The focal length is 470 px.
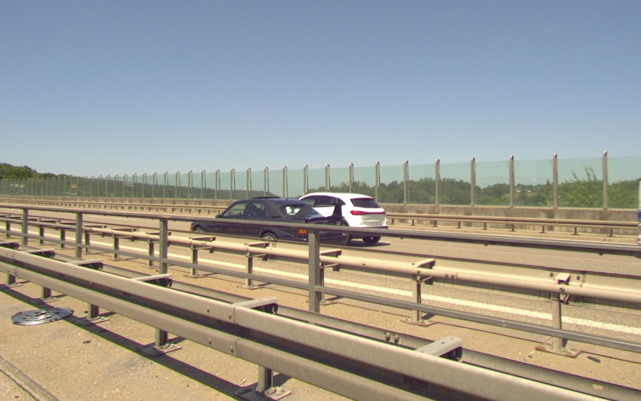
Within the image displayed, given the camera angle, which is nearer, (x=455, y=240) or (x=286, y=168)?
(x=455, y=240)

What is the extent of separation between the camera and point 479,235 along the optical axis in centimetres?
738

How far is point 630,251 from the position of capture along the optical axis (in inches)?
539

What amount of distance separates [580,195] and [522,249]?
866 inches

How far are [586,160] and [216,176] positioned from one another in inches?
1071

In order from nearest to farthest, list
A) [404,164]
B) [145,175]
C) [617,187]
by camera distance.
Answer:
[617,187], [404,164], [145,175]

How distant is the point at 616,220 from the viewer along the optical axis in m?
19.1

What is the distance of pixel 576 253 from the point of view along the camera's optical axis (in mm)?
12910

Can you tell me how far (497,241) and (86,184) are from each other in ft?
187

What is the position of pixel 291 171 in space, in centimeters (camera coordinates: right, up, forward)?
(-207, 201, 3317)

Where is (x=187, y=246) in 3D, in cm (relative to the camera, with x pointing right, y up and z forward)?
(-232, -77, 820)

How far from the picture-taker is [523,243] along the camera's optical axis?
24.4 feet

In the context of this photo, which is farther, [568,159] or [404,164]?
[404,164]

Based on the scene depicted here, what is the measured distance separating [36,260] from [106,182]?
4662 centimetres

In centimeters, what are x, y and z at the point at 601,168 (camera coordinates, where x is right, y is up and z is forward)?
(1236, 137, 2066)

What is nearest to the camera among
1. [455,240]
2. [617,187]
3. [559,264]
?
[455,240]

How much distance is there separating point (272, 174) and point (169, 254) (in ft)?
76.9

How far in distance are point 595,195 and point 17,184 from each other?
76.8m

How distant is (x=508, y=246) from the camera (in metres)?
7.35

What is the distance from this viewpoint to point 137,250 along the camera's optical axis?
39.3 ft

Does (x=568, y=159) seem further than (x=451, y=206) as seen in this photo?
Yes

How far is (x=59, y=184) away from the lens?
61104 mm

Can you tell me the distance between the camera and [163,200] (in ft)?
144
